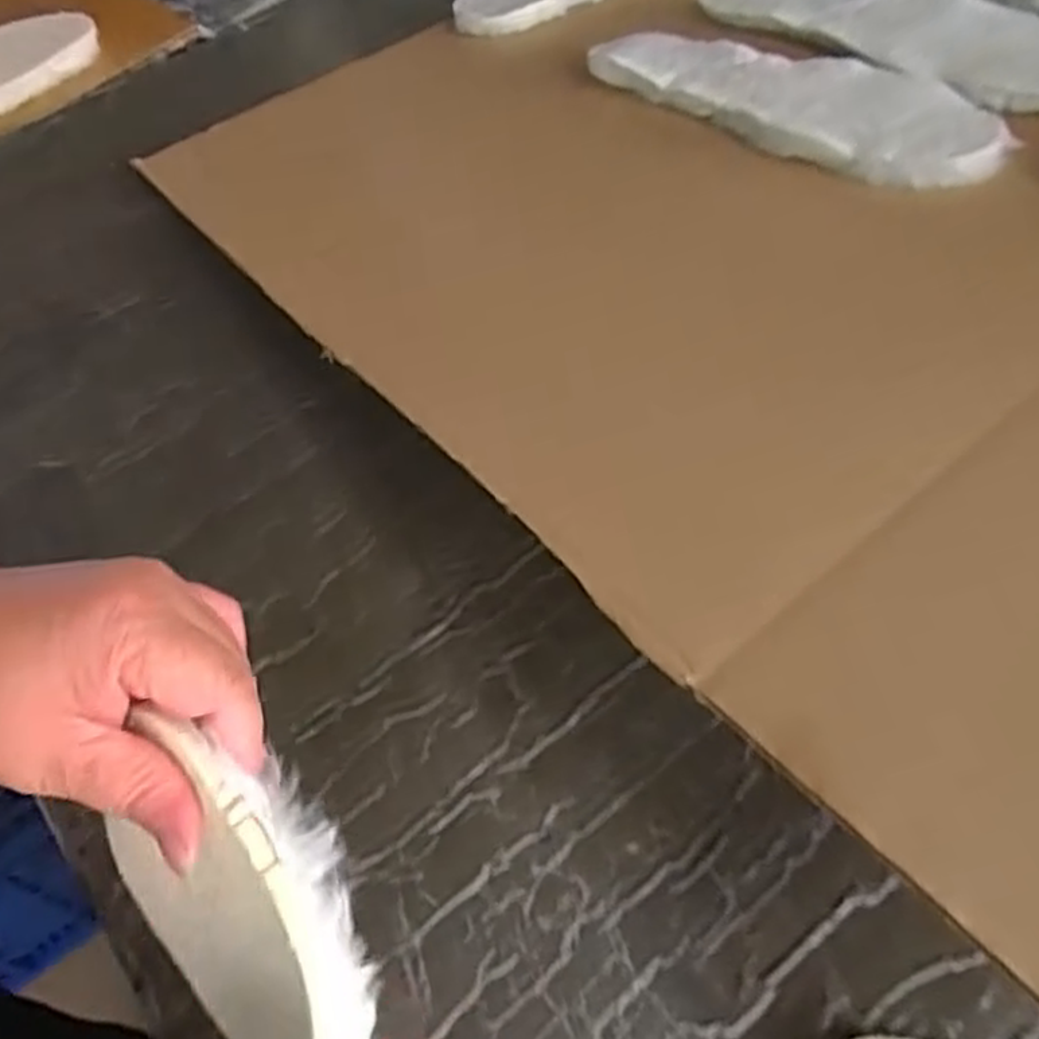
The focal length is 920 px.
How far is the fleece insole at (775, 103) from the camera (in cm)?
59.9
